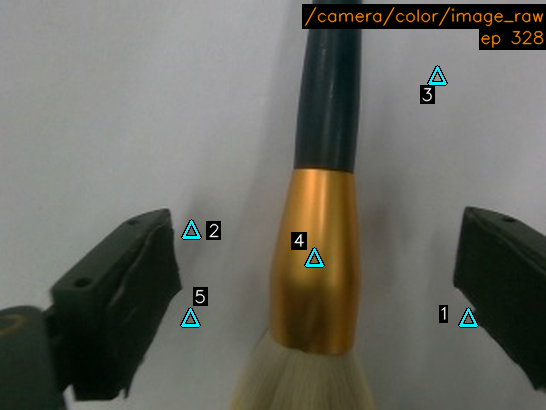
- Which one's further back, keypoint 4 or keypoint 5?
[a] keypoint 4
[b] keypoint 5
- b
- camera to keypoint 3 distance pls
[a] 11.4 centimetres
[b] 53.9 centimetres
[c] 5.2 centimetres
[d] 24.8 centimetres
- a
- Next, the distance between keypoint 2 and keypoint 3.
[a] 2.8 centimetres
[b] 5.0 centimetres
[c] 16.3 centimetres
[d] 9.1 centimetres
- d
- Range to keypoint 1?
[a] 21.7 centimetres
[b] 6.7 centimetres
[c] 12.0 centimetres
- c
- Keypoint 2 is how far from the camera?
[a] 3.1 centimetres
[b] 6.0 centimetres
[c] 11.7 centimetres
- c
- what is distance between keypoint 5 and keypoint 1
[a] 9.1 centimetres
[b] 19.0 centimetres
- a
